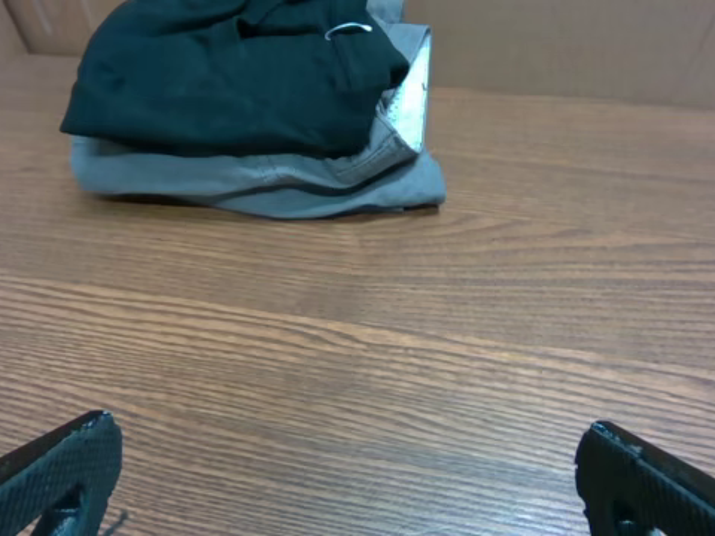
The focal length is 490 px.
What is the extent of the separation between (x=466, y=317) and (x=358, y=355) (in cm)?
6.9

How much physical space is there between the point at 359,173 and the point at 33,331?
0.714 feet

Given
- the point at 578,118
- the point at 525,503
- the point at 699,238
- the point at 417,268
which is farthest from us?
the point at 578,118

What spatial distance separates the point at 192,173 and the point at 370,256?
0.133 m

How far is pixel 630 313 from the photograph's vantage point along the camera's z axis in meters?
0.289

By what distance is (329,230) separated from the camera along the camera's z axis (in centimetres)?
34.4

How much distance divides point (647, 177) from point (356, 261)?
0.269 m

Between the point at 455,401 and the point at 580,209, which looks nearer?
the point at 455,401

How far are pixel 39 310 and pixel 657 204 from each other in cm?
43.8

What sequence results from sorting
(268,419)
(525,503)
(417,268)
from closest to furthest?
(525,503), (268,419), (417,268)

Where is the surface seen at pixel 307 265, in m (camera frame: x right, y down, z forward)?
(-0.032, -0.001, 0.315)

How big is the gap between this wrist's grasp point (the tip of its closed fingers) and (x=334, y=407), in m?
0.147

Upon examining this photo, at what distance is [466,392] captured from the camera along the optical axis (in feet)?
0.806

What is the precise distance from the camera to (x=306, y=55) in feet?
1.081

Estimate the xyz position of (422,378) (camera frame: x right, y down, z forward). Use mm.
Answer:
(34, 58, 251)

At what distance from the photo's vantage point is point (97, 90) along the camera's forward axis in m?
0.309

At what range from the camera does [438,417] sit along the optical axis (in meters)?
0.234

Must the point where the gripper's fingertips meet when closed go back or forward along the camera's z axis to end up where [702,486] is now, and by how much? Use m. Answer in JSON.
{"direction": "back", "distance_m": 0.028}

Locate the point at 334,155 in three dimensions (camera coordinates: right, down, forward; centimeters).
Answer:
(-1.5, -7.4, 31.9)

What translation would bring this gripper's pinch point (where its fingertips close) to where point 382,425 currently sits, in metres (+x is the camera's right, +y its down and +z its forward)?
(0.014, 0.041, 0.136)

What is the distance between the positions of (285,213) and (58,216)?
0.168 metres

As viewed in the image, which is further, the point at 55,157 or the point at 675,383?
the point at 55,157

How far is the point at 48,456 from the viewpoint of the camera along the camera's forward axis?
2.88 inches

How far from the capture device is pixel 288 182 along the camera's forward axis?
0.328 m

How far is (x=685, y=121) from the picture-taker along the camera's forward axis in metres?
0.489

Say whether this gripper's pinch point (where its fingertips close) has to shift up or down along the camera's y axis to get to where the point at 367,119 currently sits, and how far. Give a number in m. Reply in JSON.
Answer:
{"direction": "up", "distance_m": 0.128}
